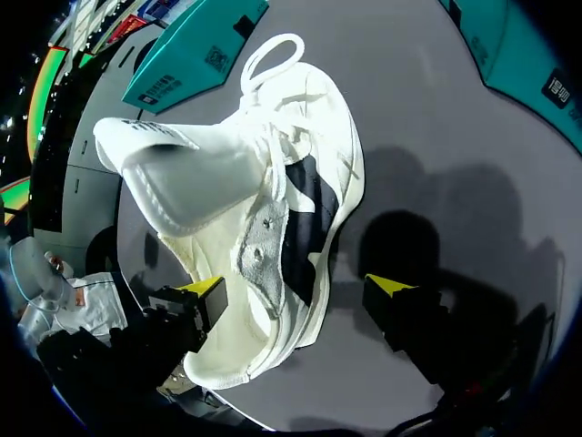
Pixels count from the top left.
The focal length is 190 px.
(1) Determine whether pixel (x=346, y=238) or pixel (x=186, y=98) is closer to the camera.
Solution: pixel (x=346, y=238)
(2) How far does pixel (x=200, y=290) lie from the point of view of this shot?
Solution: 8.2 cm
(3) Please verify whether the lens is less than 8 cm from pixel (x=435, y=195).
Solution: no
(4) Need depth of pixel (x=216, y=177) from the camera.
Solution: 6.7 cm
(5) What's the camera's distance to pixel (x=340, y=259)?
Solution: 17.0 cm
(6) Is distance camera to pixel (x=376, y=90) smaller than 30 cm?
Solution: yes
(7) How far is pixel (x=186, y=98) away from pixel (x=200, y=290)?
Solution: 44.0 cm
